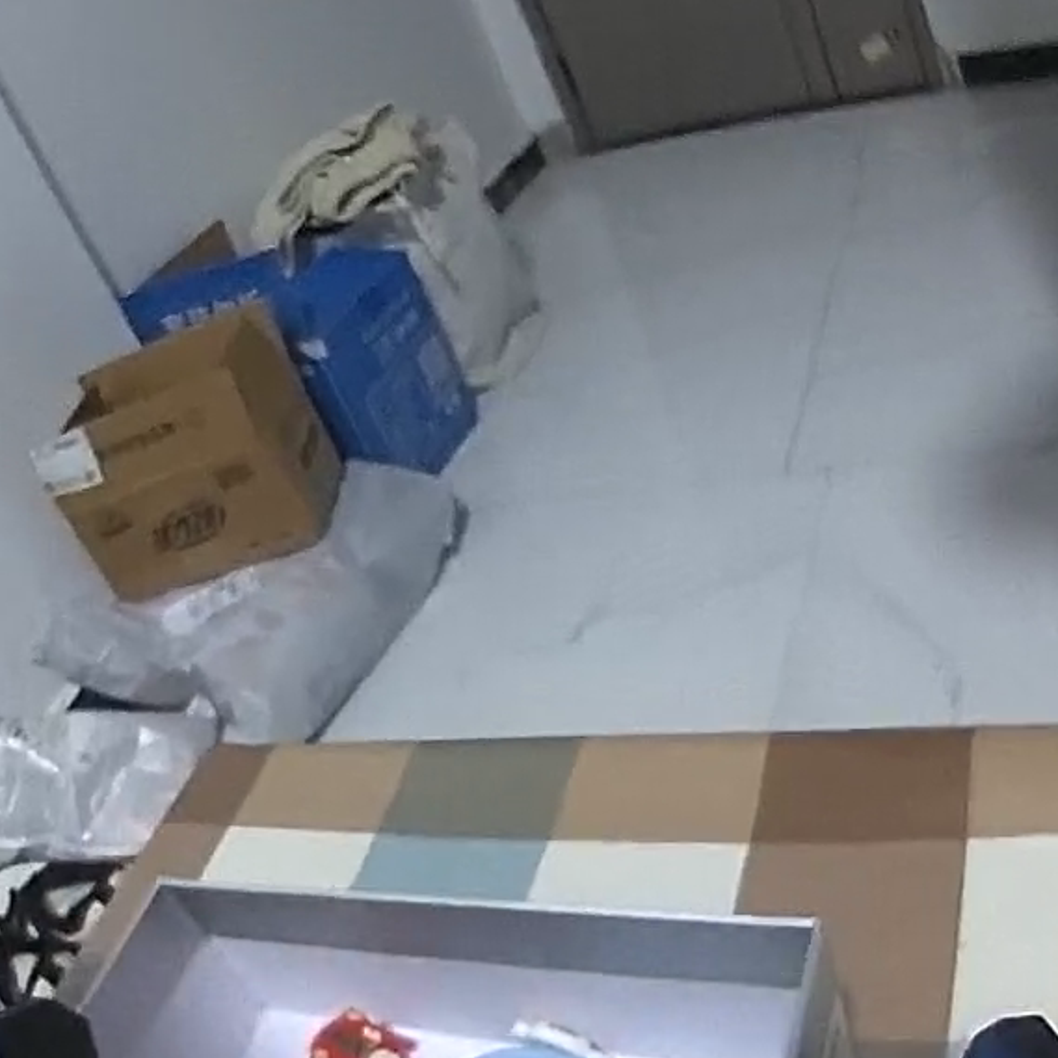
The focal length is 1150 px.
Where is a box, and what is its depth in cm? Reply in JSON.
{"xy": [190, 460], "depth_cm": 113.3}
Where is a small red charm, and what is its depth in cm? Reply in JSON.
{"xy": [356, 1045], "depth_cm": 29.5}
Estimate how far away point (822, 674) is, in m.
0.965
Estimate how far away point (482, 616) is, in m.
1.215
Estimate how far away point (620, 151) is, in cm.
230.8
